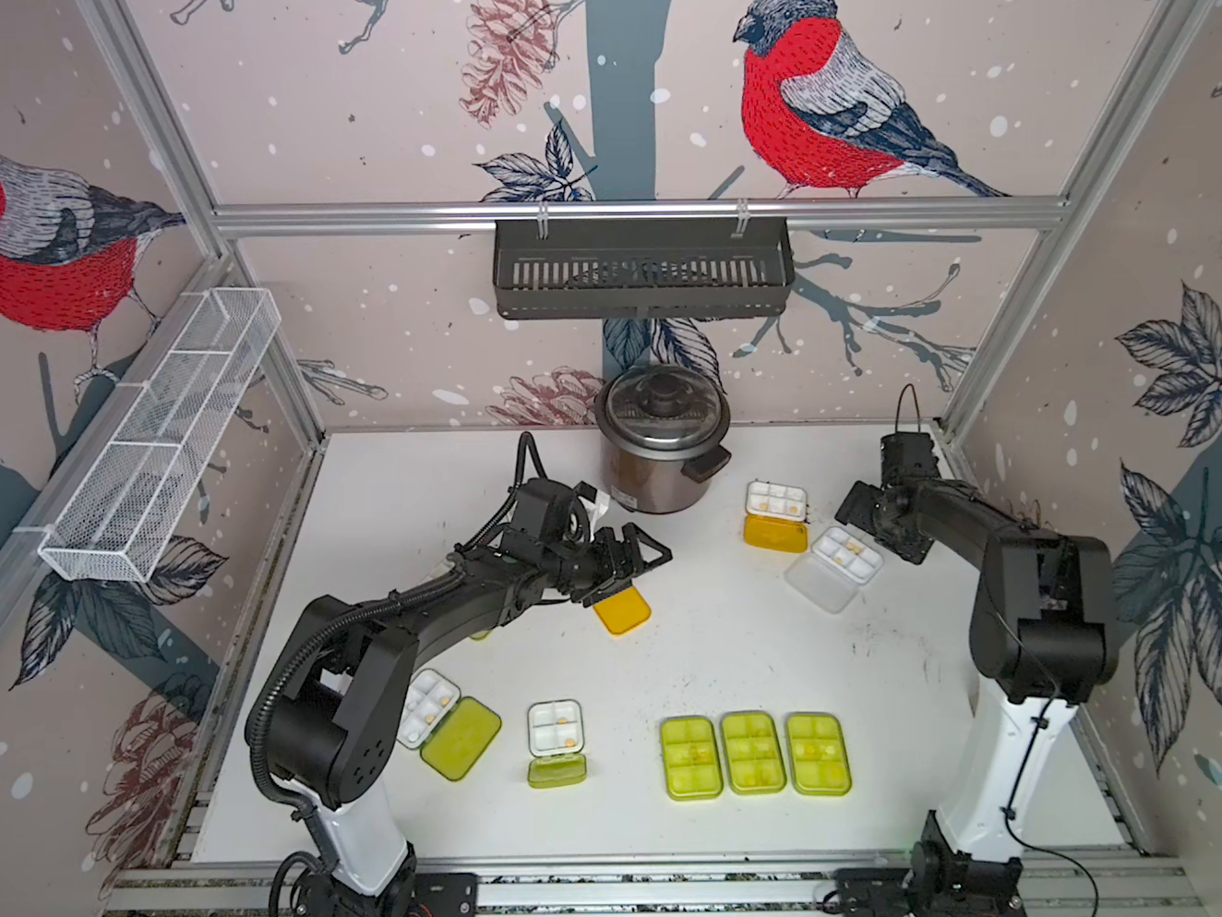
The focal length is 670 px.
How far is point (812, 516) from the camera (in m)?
1.107
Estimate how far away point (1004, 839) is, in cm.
63.1
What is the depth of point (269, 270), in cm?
102.9
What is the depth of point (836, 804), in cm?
82.7
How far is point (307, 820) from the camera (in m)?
0.527
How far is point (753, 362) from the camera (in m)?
1.184
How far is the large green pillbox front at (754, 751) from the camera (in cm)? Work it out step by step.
Real span ≈ 9.9 cm
Edge pixels: (748, 710), (759, 792)
Span in pixels = sqrt((759 - 748)^2 + (792 - 710)^2) = 83 px
Distance from the camera = focal length * real span / span in pixels = 670 * 9.9 / 83 = 79.9 cm
